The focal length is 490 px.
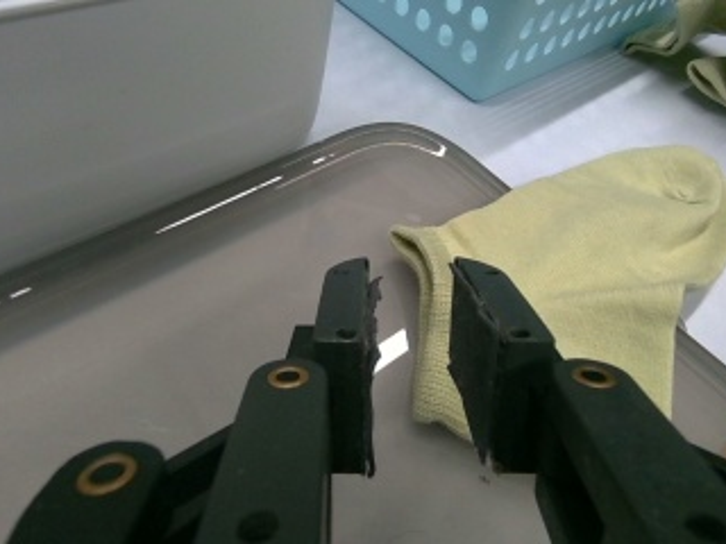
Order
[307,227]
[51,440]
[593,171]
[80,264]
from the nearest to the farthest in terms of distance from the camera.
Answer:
1. [51,440]
2. [80,264]
3. [307,227]
4. [593,171]

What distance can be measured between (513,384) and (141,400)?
0.106 m

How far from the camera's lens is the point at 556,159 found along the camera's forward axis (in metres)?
0.222

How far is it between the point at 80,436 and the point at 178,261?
0.058 m

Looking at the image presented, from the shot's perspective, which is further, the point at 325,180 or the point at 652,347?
the point at 325,180

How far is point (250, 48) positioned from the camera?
0.460 feet

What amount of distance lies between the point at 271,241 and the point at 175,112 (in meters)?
0.051

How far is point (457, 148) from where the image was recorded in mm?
203

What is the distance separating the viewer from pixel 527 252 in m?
0.171

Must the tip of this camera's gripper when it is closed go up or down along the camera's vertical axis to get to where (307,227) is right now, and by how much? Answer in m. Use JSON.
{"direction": "up", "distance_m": 0.023}

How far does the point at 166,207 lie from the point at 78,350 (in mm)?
53

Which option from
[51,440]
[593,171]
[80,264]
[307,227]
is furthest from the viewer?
[593,171]

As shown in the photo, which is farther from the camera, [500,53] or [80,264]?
[500,53]

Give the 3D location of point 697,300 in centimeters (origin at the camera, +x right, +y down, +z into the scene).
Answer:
(12.6, 1.1, 18.5)

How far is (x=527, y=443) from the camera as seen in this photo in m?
0.066

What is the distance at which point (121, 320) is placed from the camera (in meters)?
0.144

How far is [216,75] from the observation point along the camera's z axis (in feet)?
0.457

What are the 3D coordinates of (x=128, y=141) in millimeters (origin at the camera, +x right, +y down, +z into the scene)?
(-65, -36, 136)

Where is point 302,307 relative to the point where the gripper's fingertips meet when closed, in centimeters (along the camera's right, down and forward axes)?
(-2.9, 0.4, 4.3)

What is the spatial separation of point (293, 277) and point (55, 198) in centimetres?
7.1

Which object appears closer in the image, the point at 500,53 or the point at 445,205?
the point at 445,205

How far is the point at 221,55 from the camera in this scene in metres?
0.135

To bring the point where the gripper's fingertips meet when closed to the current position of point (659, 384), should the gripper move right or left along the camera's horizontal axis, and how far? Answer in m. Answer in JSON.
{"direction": "right", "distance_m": 0.080}

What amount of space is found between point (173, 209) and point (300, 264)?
4.6 cm

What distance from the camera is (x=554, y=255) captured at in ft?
0.560

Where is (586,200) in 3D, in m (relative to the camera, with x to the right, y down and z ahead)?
(0.088, -0.028, 0.194)

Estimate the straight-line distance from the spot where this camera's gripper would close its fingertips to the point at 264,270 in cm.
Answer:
6.5
